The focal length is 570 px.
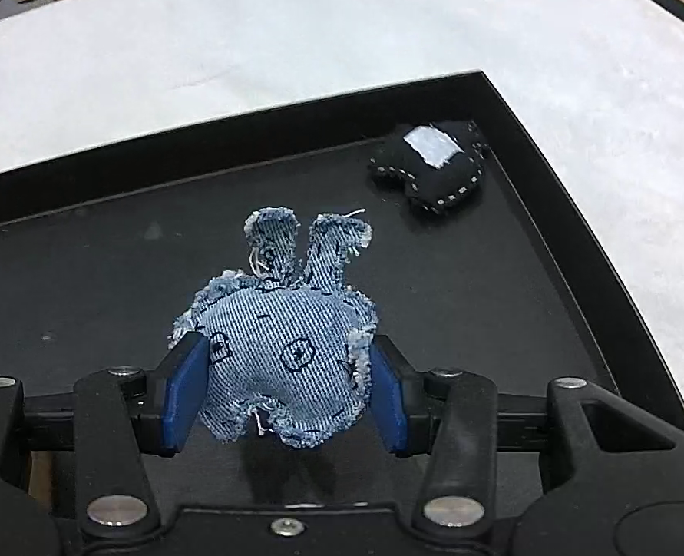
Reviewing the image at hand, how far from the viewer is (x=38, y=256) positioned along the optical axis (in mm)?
257

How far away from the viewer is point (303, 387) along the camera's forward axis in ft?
0.403

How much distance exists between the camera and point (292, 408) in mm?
123

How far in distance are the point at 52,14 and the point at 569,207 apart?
47.8 centimetres

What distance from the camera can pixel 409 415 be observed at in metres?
0.097

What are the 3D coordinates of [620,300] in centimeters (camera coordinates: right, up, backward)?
(10.7, -1.1, -20.3)

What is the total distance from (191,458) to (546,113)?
266 millimetres

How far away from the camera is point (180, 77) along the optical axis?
0.368 meters

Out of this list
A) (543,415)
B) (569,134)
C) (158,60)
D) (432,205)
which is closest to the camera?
(543,415)

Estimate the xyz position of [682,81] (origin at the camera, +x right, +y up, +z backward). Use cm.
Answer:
(23.7, 12.5, -32.8)

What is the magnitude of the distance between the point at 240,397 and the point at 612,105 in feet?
0.984

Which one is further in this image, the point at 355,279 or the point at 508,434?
the point at 355,279

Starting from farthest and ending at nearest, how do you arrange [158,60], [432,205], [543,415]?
1. [158,60]
2. [432,205]
3. [543,415]

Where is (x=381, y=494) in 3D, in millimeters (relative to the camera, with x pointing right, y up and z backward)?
(15, -76, -191)

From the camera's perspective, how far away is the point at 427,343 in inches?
8.90

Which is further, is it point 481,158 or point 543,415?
point 481,158

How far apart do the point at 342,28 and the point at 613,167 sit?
22.1cm

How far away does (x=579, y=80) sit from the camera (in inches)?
13.16

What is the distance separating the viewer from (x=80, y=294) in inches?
9.60

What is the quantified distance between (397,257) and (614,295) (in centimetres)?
9.5

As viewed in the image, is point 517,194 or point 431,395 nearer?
point 431,395

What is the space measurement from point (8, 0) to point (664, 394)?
1989 mm

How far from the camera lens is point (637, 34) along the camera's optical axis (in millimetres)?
364
